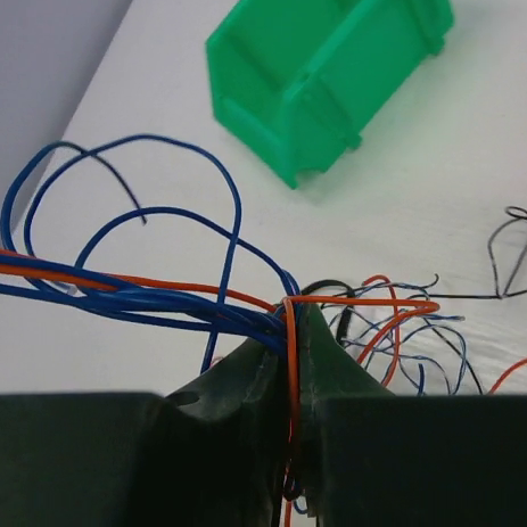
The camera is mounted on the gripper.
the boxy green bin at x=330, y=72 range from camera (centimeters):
27.1
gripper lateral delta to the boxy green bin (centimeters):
right: 1.7
